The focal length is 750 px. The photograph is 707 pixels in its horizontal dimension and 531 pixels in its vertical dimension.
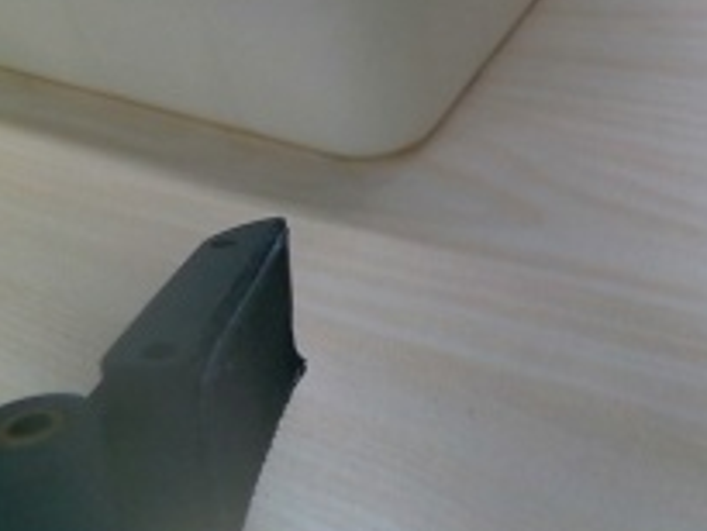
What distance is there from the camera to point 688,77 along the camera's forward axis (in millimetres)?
236

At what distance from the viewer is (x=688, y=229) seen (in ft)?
0.622

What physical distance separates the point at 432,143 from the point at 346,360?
0.084 metres

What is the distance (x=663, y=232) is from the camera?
0.625ft

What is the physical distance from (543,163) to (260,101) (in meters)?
0.087

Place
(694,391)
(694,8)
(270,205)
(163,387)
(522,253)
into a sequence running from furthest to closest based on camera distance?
(694,8), (270,205), (522,253), (694,391), (163,387)

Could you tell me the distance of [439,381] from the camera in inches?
6.75

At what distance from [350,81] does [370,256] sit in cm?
4.9

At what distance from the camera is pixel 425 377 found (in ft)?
0.568

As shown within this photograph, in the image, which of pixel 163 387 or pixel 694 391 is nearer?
pixel 163 387

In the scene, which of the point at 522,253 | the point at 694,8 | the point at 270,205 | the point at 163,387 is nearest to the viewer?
the point at 163,387

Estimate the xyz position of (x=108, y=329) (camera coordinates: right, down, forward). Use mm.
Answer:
(-61, 16, 201)

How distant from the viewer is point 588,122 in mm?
228

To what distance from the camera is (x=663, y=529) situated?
139 mm

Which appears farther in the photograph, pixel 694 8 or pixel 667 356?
pixel 694 8

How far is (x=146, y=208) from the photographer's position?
0.232 metres

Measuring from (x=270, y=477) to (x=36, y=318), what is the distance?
0.085m

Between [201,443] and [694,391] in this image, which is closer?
[201,443]

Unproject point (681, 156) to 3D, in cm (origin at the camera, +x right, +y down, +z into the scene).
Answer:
(9.7, -3.2, 21.0)

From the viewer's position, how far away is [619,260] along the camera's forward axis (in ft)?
0.611

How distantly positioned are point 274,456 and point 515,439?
2.03 inches

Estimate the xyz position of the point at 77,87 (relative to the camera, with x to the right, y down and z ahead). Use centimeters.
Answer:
(-10.0, -6.5, 28.6)
